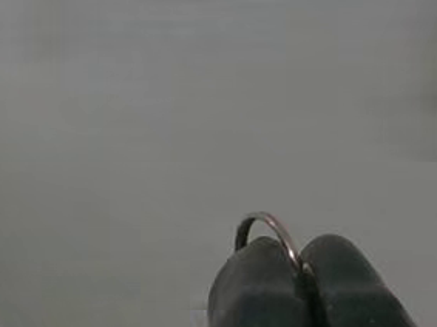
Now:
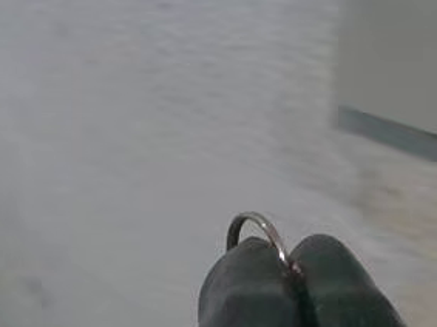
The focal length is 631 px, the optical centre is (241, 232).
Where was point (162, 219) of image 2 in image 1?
[269, 199]
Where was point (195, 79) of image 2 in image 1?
[316, 79]
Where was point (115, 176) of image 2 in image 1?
[221, 166]
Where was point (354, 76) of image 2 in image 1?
out of view
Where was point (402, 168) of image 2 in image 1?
out of view
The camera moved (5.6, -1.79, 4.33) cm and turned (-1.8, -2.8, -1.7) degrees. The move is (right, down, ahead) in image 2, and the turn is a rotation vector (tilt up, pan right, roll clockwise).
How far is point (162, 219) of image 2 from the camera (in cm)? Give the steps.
Same point in image 1: (269, 199)
Lens distortion: small
Corrected for the turn = (269, 199) rotated by (1.8, 2.8, 1.7) degrees = (301, 180)
Disparity in x = 301 - 162 = 139 px
Pixels from centre = 301 - 241 = 60 px
Depth = (focal length * move right - pixels from centre * move ahead) / disparity = (631 * 5.6 - 60 * 4.33) / 139 = (3533.6 - 259.8) / 139 = 3273.8 / 139 = 23.6 cm
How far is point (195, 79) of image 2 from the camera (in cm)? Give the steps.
Same point in image 1: (316, 79)
Lens distortion: small
Corrected for the turn = (316, 79) rotated by (1.8, 2.8, 1.7) degrees = (353, 59)
Disparity in x = 353 - 195 = 158 px
Pixels from centre = 353 - 241 = 112 px
Depth = (focal length * move right - pixels from centre * move ahead) / disparity = (631 * 5.6 - 112 * 4.33) / 158 = (3533.6 - 484.96) / 158 = 3048.64 / 158 = 19.3 cm
